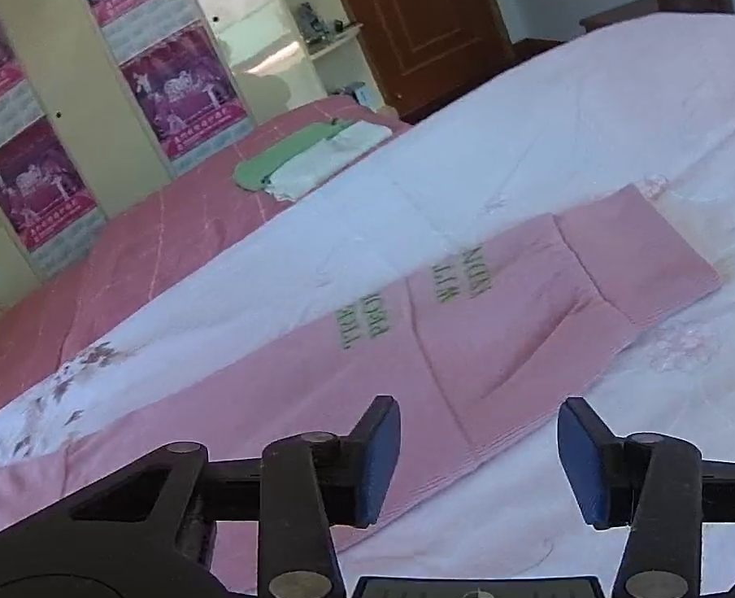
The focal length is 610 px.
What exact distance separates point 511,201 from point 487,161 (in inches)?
2.58

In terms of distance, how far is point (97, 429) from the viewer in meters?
0.396

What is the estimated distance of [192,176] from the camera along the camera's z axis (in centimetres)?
186.5

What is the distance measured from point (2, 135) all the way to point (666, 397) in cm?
252.7

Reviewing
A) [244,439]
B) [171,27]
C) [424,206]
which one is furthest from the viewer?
[171,27]

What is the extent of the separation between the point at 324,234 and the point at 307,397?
168 millimetres

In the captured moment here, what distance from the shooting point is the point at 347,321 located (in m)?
0.352

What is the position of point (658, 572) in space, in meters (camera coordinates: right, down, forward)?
(0.030, 0.031, 0.057)

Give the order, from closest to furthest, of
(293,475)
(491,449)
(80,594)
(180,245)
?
(80,594)
(293,475)
(491,449)
(180,245)

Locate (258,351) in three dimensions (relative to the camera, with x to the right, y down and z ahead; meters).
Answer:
(-0.068, 0.032, 0.372)

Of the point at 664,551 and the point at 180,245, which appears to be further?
the point at 180,245

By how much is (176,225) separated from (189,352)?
1204 mm

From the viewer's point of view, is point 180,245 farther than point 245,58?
No

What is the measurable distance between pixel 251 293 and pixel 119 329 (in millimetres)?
159

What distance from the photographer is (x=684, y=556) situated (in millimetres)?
58

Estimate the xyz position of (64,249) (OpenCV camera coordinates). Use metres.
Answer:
(-1.277, -0.185, 2.313)

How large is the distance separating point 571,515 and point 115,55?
7.909 feet

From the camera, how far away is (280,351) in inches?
14.29

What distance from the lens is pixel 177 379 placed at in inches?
15.56

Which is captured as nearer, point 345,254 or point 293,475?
point 293,475

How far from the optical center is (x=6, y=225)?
2.186 m

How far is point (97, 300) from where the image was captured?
1.382 m

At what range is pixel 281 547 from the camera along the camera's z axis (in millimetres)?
69
